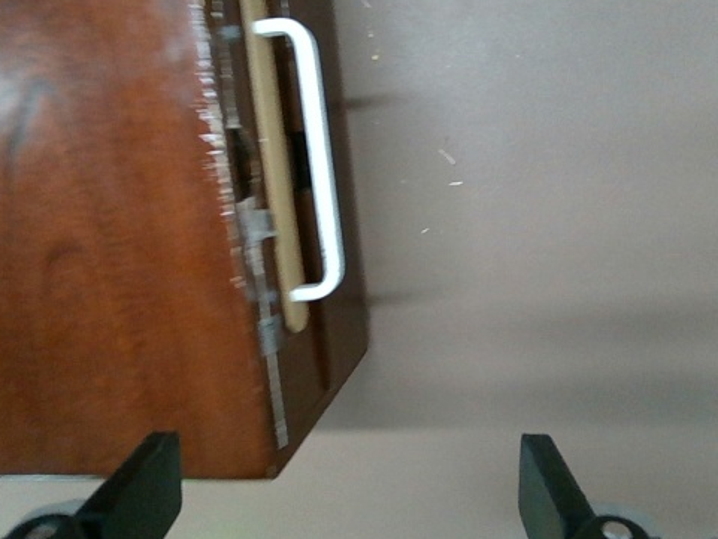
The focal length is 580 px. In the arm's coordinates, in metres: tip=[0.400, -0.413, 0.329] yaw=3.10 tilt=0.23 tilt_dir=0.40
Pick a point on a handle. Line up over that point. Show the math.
Handle: pixel (269, 27)
Going straight down, the gripper lands at: (459, 230)
Error right in the picture ≈ -0.094 m
Error up in the picture ≈ 0.144 m
Picture right, in the arm's axes = (cos(yaw), sin(yaw)) = (cos(3.10), sin(3.10)) = (-0.999, 0.042)
Picture up, in the arm's axes = (-sin(yaw), cos(yaw)) = (-0.042, -0.999)
Move = error right · picture right + error up · picture up = -0.094 · (-0.999, 0.042) + 0.144 · (-0.042, -0.999) = (0.088, -0.148) m
Goal = tip + move = (0.400, -0.413) + (0.088, -0.148) = (0.488, -0.561) m
Distance to move = √(0.088² + (-0.148)²) = 0.172 m
Already lined up (within 0.02 m)? 0.172 ≥ 0.02, so no
